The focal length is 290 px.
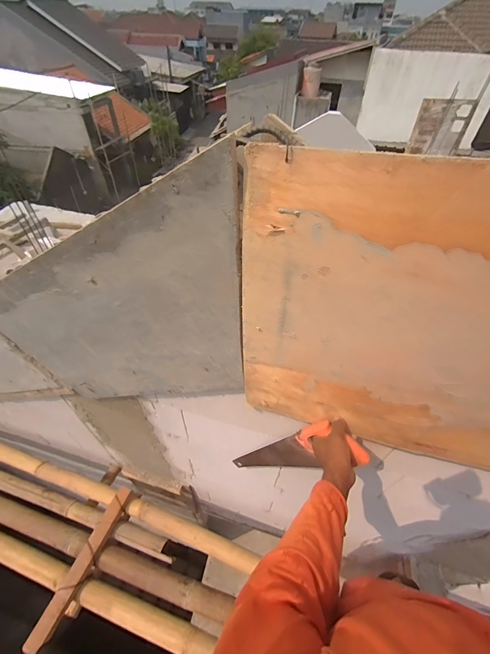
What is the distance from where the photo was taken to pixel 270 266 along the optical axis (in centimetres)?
38.7

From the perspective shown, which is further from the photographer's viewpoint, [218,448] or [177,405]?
[218,448]

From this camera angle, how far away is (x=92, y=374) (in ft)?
2.540

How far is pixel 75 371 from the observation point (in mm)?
786

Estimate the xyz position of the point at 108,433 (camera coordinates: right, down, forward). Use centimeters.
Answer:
(-56.1, 43.8, 117.6)

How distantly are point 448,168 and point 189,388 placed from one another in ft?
1.953

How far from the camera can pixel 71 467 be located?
5.852ft

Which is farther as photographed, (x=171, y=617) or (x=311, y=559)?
(x=171, y=617)

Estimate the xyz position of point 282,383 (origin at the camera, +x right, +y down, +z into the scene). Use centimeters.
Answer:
(7.2, 10.8, 55.0)

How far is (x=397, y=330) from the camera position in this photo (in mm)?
394

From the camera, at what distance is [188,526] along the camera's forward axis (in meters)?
1.195

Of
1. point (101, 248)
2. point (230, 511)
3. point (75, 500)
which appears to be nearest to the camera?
point (101, 248)

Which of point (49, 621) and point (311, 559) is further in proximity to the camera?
point (49, 621)

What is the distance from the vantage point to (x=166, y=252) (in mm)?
419

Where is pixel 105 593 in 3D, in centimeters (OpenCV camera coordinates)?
(-50.6, 96.4, 103.9)

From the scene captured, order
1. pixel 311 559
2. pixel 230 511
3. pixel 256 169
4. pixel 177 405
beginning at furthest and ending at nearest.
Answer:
pixel 230 511 → pixel 177 405 → pixel 311 559 → pixel 256 169

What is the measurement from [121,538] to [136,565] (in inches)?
4.35

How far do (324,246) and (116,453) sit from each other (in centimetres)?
138.5

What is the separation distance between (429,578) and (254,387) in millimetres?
1143

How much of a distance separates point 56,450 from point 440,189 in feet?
6.778

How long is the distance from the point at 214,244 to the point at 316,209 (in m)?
0.138

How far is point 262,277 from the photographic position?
0.402 metres

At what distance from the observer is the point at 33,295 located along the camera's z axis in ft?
1.964
